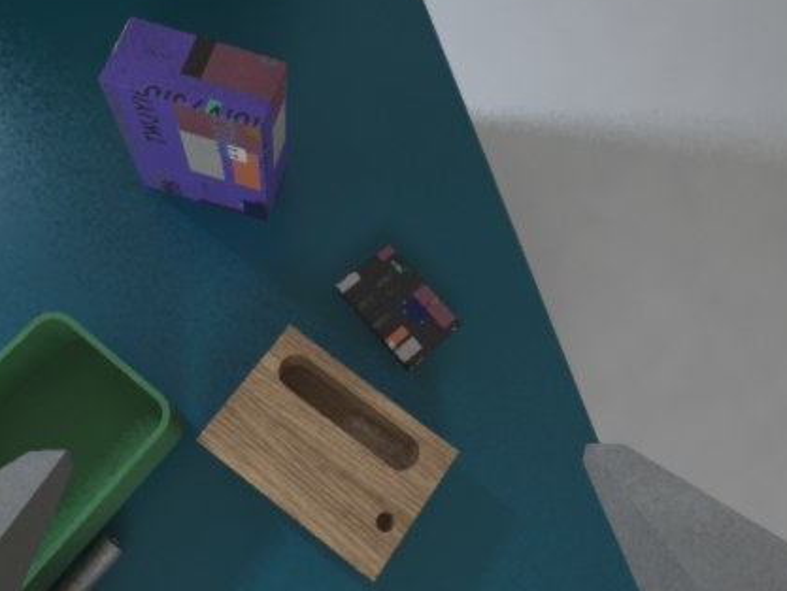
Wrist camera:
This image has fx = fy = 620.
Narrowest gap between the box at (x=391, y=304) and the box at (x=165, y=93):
66 mm
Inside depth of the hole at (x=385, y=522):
11 mm
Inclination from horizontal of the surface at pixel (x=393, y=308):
0°
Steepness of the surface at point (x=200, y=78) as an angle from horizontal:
0°
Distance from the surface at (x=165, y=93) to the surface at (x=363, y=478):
231 mm
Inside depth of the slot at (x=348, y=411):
30 mm
